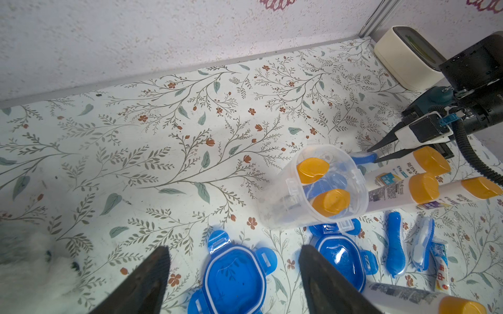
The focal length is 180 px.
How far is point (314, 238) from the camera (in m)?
0.29
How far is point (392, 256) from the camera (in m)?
0.29
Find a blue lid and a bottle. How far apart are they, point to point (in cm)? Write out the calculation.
Blue lid: at (238, 268), depth ≈ 24.4 cm
Bottle: at (425, 159), depth ≈ 26.3 cm
Gap across the image ≈ 31.3 cm
Depth gap = 26.3 − 24.4 = 1.9 cm
Distance = √(gap across the image² + depth gap²) = √(31.3² + 1.9²) = 31.4 cm
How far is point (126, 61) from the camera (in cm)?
32.0
